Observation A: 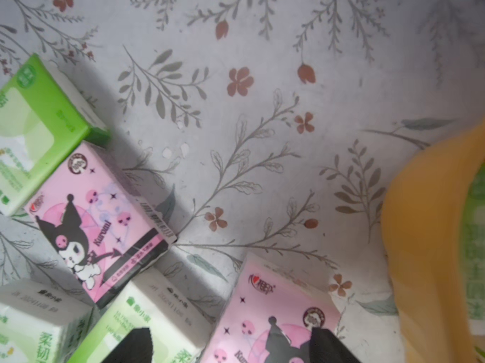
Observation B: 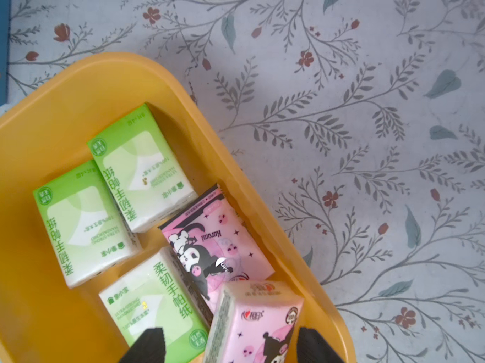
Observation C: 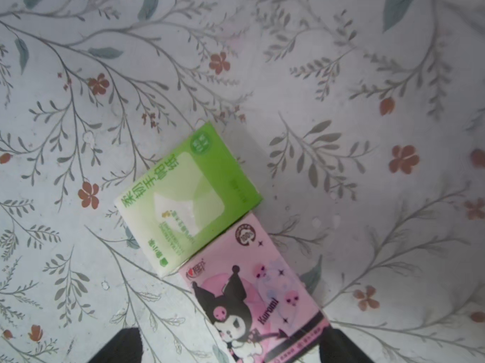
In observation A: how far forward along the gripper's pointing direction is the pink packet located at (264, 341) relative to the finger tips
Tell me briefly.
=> About 2cm.
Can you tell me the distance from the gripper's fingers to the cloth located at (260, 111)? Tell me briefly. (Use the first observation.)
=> About 12cm straight-line.
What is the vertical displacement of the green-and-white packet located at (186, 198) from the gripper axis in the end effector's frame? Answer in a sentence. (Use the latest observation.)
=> You need 3cm up.
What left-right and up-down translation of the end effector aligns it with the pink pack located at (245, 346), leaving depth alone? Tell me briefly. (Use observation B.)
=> 1cm right and 4cm down in the tool frame.
